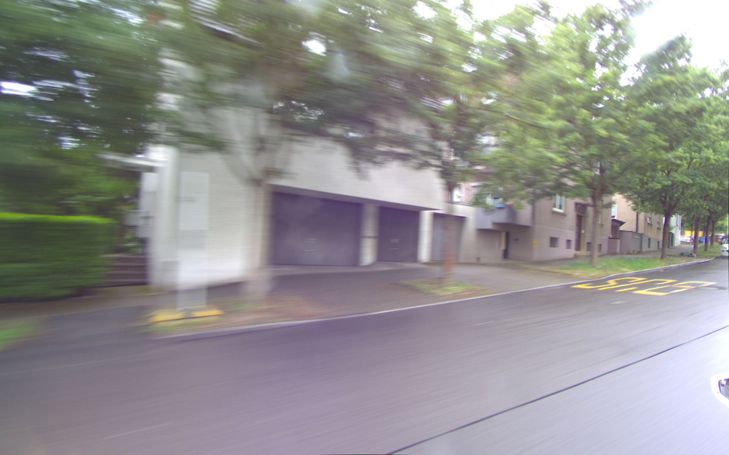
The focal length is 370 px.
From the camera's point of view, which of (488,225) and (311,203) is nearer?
(311,203)

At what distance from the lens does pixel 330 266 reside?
41.7 feet

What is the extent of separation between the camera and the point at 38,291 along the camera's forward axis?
8.21m

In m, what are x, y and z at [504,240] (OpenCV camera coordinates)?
(6.84, 0.49, 18.72)

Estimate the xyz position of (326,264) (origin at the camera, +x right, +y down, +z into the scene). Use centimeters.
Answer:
(-143, 115, 1314)

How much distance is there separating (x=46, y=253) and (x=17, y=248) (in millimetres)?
477

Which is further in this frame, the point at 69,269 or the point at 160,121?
the point at 69,269

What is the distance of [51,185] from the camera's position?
25.8 ft

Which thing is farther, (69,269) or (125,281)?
(125,281)

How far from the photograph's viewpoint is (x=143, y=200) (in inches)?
574

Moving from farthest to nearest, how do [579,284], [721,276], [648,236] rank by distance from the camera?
[648,236] > [721,276] > [579,284]

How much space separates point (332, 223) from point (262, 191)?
6.58 meters

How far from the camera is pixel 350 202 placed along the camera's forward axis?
14.6 meters

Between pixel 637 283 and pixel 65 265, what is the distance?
15.0 metres

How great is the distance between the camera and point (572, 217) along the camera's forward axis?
73.1 ft

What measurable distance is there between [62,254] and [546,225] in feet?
65.8

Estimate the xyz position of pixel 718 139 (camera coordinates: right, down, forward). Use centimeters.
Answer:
(2037, -507, 2166)

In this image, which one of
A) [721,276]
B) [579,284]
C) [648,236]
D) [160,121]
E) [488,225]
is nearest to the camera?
[160,121]

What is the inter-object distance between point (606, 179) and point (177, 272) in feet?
53.2

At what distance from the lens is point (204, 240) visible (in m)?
10.1

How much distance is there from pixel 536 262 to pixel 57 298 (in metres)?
16.7

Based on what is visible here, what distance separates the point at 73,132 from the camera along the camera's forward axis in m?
6.47

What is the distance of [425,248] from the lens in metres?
16.6
